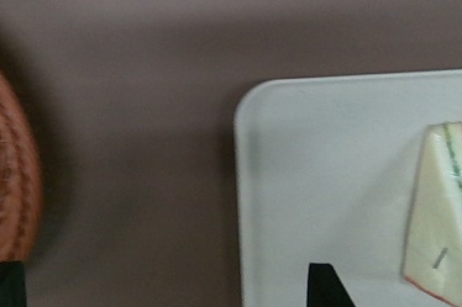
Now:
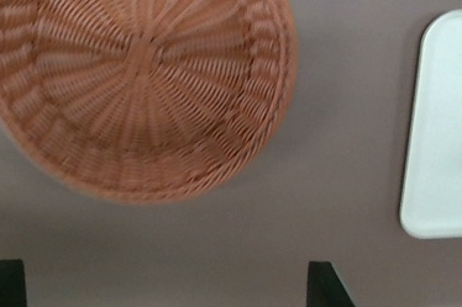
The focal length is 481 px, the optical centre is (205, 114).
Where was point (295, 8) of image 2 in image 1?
[62, 82]
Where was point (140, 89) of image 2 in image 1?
out of view
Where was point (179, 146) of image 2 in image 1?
out of view
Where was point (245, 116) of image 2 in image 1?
[5, 225]
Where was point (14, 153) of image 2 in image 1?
out of view
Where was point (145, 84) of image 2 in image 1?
out of view
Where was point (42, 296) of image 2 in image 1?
out of view
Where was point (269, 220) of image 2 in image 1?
out of view
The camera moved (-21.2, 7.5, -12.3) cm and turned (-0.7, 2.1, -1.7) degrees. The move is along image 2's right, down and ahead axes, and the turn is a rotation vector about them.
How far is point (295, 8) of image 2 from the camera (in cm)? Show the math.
Match in image 1: (62, 82)
Lens distortion: small
Corrected for the turn = (62, 82) rotated by (0.7, -2.1, 1.7) degrees = (44, 71)
Parallax in x = 44 − 295 = -251 px
Pixels from centre = 44 − 205 = -161 px
Depth = (focal length × move right − pixels from centre × move ahead) ÷ parallax = (481 × (-21.2) − (-161) × (-12.3)) ÷ (-251) = (-10197.2 − 1980.3) ÷ (-251) = -12177.5 ÷ (-251) = 48.5 cm
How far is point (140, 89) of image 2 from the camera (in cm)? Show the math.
Match in image 1: out of view, so can't triangulate
Depth by eye ≈ 49.5 cm
